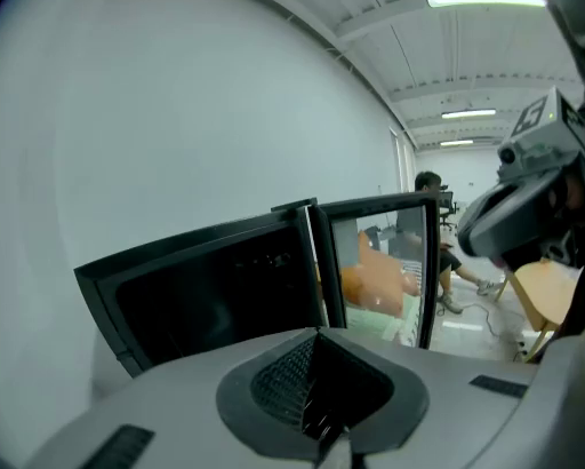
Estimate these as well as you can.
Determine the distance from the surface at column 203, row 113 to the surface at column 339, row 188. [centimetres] I'd say 114.8 cm.
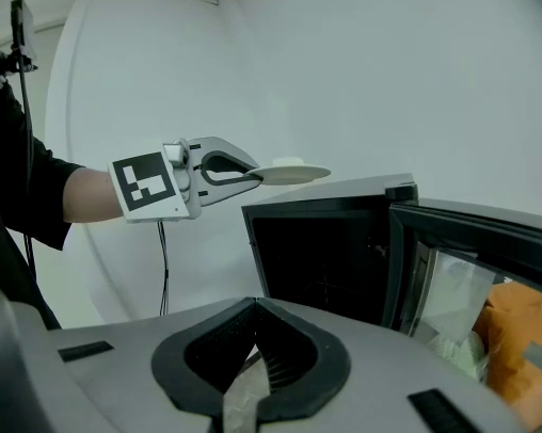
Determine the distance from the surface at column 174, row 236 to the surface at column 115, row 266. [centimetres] I'd say 26.8 cm.
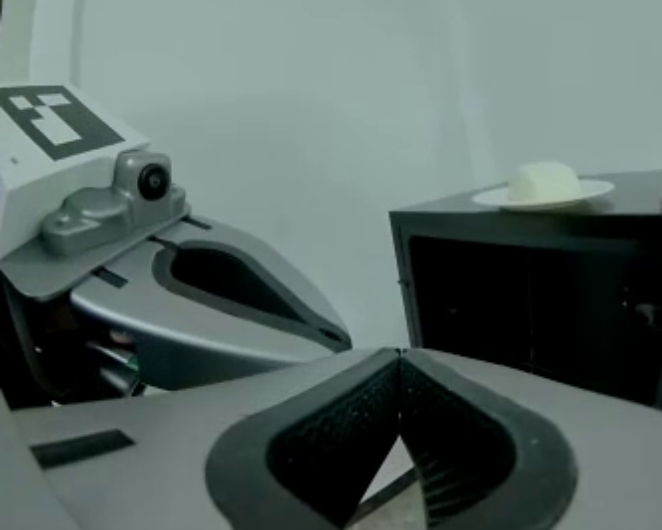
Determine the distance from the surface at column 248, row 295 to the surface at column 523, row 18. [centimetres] I'd say 89.4 cm.
